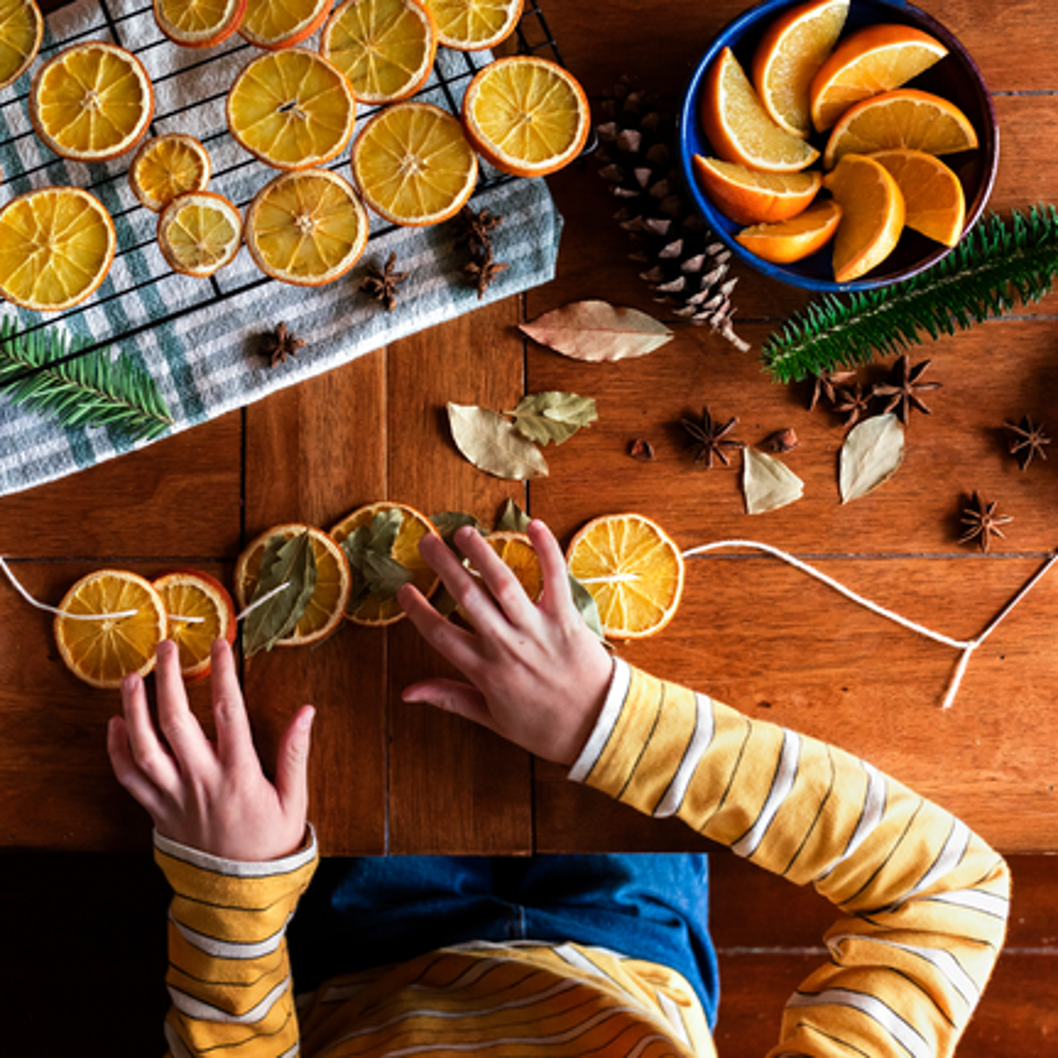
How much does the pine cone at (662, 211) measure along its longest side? 5.8 inches
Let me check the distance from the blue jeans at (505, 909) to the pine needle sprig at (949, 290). 16.7 inches
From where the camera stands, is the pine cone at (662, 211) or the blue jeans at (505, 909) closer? The pine cone
